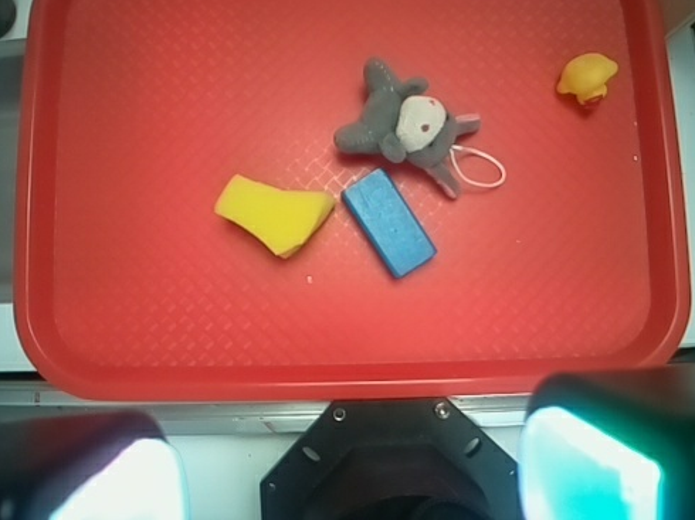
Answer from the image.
> is a 1 cm opening between the fingers wide enough for the small yellow duck?
a) Yes b) No
b) No
> How must the blue block seen at 387,223 translate in the camera frame (left/right, up/down, forward/back) to arrive where the grey plush animal seen at 402,125 is?
a) right: 0.7 cm, then up: 5.3 cm, then back: 1.3 cm b) right: 0.7 cm, then down: 5.3 cm, then back: 1.3 cm
a) right: 0.7 cm, then up: 5.3 cm, then back: 1.3 cm
> In the wrist camera's frame, what's the left/right, up/down and forward/back translation from the red tray seen at 182,328 to the blue block seen at 387,223?
a) right: 12.3 cm, then up: 6.2 cm, then back: 1.0 cm b) right: 12.3 cm, then down: 6.2 cm, then back: 1.0 cm c) left: 12.3 cm, then up: 6.2 cm, then back: 1.0 cm d) left: 12.3 cm, then down: 6.2 cm, then back: 1.0 cm
a) right: 12.3 cm, then up: 6.2 cm, then back: 1.0 cm
> If the robot picked up the yellow sponge, would it need to carry it left or right to reach the small yellow duck?
a) left b) right
b) right
> To get to the blue block seen at 387,223, what vertical direction in the photo does the small yellow duck need to move in?
a) down b) up
a) down
> Direction in the image for moving the yellow sponge to the small yellow duck? Pick up or down.
a) down b) up
b) up
